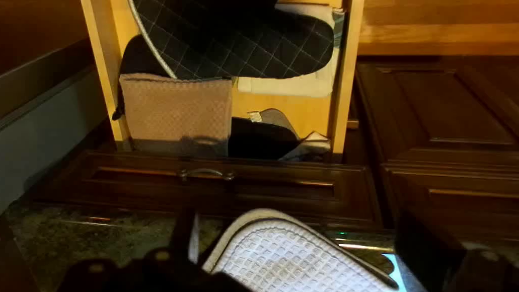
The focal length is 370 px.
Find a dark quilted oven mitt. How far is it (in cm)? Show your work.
Pixel: (214, 38)
Endpoints: (145, 39), (332, 39)
Size in pixels = 332 − 145 = 187 px
Real size ≈ 31.6 cm
Distance from the camera = focal length × real size / size in pixels = 370 × 31.6 / 187 = 62.5 cm
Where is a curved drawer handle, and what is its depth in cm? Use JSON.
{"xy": [228, 176], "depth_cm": 59.0}
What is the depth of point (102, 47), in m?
0.646
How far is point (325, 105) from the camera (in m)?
0.677
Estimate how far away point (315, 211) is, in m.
0.514
